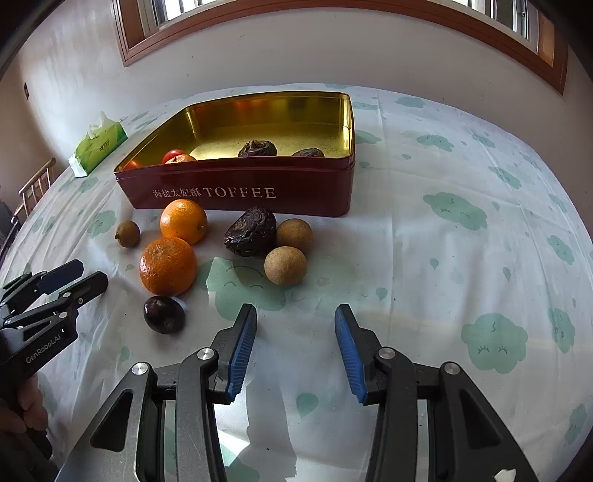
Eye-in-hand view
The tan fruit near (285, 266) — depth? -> 5.0 inches
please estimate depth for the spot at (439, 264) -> 5.6 inches
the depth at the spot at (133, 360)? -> 4.5 inches
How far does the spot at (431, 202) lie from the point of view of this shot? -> 7.0 inches
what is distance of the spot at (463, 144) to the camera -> 9.8 inches
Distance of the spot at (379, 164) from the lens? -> 8.4 inches
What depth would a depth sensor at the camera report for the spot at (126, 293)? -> 5.7 inches
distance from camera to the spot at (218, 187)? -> 6.6 inches
